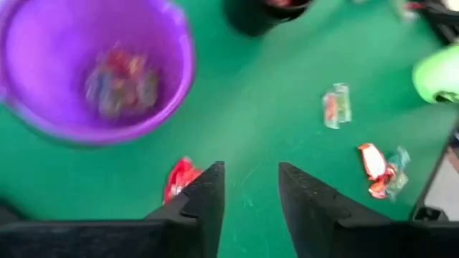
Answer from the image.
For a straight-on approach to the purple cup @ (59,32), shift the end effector 20cm left and 7cm up.
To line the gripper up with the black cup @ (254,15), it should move 2cm right and 10cm up.
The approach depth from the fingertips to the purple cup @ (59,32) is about 18cm.
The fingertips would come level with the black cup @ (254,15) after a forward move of 28cm.
